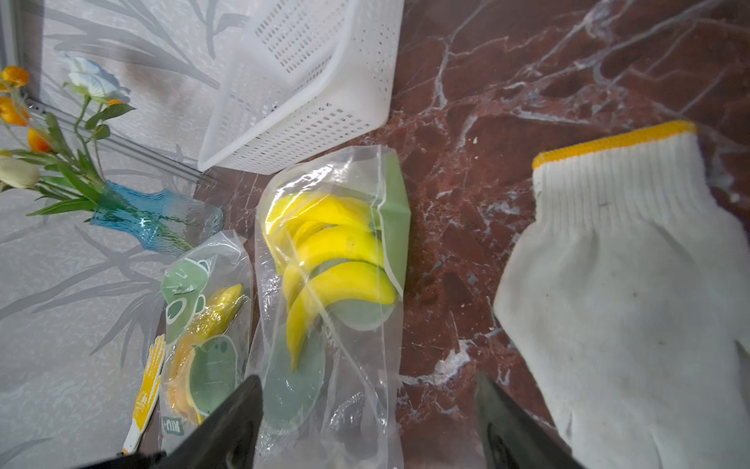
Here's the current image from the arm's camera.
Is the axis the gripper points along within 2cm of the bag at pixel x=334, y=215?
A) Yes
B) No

B) No

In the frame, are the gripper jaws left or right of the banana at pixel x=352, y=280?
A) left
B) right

B) right

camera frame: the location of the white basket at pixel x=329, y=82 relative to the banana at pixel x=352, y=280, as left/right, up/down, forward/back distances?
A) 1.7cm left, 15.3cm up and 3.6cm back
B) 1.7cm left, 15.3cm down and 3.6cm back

A) 1.7cm left, 15.3cm up and 3.6cm back

